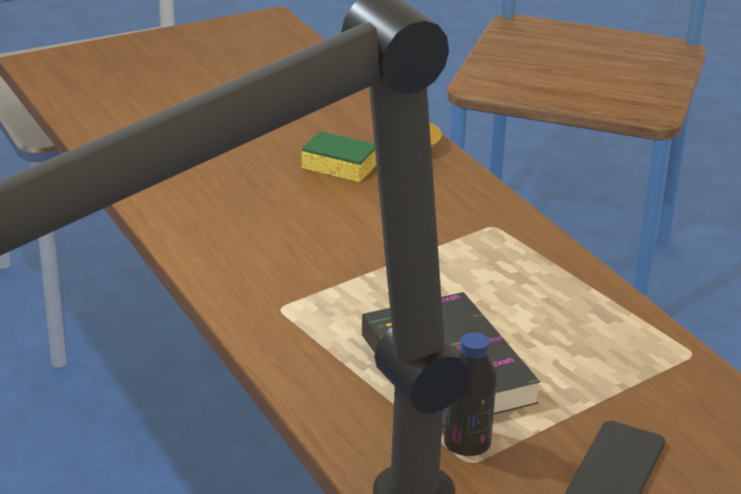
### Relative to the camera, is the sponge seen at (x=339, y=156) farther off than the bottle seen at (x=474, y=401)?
Yes.

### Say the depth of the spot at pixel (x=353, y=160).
About 7.1ft.

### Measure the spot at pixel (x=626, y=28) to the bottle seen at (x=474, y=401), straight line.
About 9.3ft.

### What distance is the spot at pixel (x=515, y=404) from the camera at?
About 5.7ft.

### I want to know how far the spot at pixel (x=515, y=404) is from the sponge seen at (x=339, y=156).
About 1.9ft.

